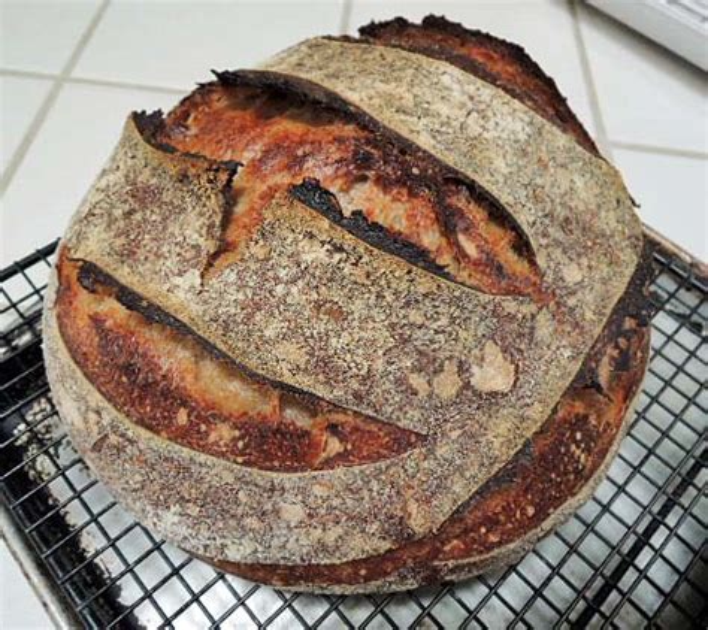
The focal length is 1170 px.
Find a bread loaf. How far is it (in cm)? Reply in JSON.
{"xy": [354, 314], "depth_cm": 42.7}
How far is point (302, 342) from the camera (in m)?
0.426
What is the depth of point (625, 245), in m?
0.485
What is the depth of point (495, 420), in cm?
43.5
